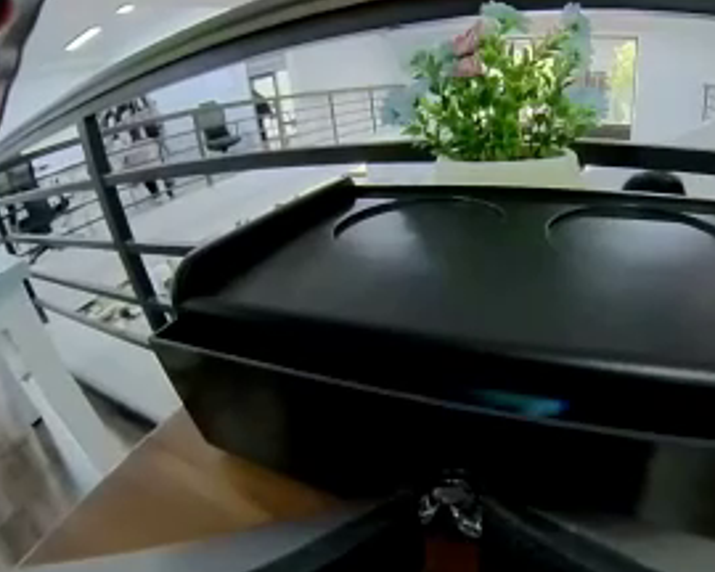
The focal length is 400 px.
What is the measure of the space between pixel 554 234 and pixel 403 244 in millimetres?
69

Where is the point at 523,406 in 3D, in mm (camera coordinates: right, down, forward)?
(45, 34, 102)

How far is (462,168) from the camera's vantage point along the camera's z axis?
29.8cm

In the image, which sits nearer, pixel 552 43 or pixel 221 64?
pixel 552 43

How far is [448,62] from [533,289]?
255 millimetres

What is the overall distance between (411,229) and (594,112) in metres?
0.246

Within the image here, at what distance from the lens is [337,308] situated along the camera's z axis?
0.138 m

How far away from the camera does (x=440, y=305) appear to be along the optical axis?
5.08 inches

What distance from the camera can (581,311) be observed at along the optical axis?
111 millimetres

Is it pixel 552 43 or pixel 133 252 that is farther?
pixel 133 252

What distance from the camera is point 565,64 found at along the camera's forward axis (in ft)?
0.926

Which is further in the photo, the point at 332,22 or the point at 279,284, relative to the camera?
the point at 332,22

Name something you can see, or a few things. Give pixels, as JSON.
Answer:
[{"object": "small metal clasp", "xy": [443, 515]}]

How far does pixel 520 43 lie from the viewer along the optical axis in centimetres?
27.8

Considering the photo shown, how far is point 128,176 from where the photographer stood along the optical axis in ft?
3.189

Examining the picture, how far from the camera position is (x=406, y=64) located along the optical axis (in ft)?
1.054

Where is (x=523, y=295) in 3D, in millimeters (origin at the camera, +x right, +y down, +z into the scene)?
(55, 3, 125)

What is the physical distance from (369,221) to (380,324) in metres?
0.099
